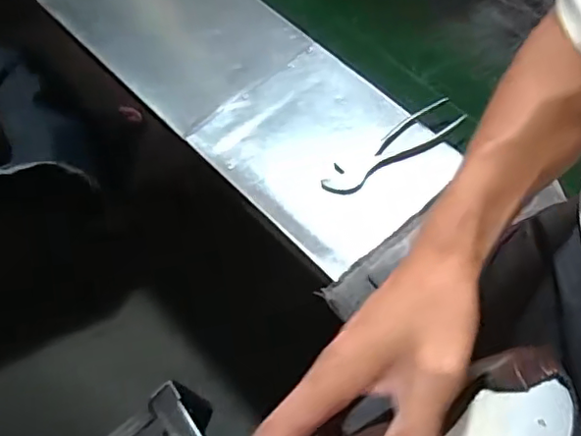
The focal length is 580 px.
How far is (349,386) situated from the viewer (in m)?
0.31

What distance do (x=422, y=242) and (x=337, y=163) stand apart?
0.37 m

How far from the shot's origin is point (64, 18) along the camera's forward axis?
0.85 m

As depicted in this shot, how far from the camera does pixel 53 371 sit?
1367 millimetres

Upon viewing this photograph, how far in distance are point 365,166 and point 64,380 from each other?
37.53 inches

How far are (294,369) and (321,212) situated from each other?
2.683 ft

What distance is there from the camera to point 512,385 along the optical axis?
0.36 metres

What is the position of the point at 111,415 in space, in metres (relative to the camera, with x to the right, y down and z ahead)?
(-0.362, 0.407, 1.380)

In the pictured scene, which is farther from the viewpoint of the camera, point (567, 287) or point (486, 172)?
point (567, 287)

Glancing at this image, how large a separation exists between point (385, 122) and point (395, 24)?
7.64 inches

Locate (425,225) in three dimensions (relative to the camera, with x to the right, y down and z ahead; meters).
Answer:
(0.080, 0.005, 0.340)

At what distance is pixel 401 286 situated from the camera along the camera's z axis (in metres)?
0.32

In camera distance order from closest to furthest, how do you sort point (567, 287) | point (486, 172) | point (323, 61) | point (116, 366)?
point (486, 172) → point (567, 287) → point (323, 61) → point (116, 366)

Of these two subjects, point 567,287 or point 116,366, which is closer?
point 567,287

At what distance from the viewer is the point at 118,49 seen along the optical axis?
0.81 metres

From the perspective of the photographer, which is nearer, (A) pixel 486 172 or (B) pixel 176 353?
(A) pixel 486 172

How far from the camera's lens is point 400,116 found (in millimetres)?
713

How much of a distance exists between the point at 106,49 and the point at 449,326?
0.66 meters

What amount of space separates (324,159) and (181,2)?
1.138ft

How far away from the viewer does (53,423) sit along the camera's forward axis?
4.446 feet

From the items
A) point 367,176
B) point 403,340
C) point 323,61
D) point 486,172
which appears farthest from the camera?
point 323,61

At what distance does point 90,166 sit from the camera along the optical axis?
44.78 inches

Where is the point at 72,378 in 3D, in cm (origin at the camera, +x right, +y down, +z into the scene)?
(-44.0, 32.6, 137.5)
